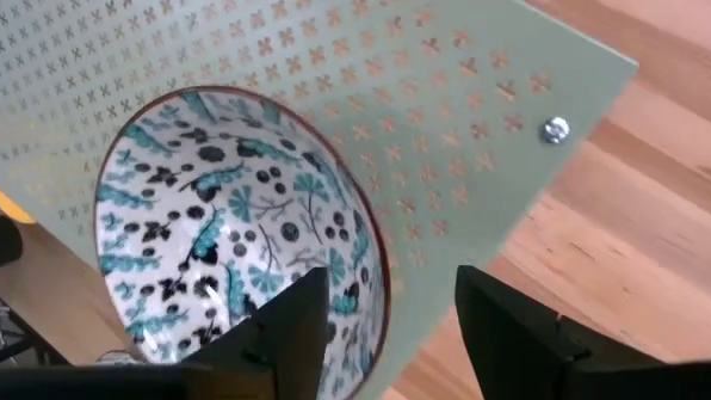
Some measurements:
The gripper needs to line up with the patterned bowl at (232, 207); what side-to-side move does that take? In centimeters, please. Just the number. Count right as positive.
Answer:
-6.8
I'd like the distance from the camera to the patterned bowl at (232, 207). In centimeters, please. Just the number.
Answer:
17.4
